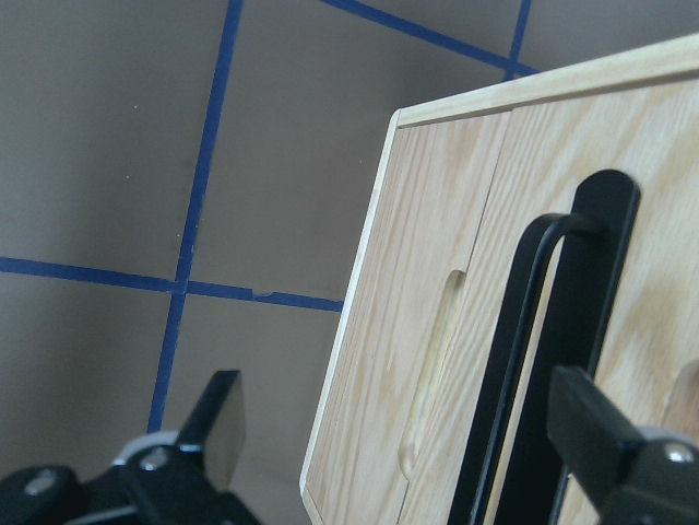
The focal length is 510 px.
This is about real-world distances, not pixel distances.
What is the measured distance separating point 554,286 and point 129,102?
296 mm

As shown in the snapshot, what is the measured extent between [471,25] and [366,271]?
0.729 feet

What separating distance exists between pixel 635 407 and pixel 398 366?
0.552ft

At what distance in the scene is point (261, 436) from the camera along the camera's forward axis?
420 millimetres

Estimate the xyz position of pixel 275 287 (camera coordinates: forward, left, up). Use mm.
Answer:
(402, 65, -21)

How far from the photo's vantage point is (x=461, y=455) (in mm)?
246

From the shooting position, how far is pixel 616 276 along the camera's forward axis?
18.3 cm

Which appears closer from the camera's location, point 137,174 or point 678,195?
point 678,195

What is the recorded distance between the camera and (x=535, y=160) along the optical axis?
0.239m

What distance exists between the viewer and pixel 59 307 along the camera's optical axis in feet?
1.150

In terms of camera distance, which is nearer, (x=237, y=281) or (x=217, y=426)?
(x=217, y=426)

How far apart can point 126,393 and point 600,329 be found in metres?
0.330

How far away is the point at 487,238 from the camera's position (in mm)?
261

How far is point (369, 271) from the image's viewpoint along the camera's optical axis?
39.3 centimetres

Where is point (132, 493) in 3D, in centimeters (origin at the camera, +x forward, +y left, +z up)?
(9.0, 4.0, -4.1)

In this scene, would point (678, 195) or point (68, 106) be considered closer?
point (678, 195)

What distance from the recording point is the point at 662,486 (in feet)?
0.297

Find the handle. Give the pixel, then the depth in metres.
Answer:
[590,275], 0.190 metres
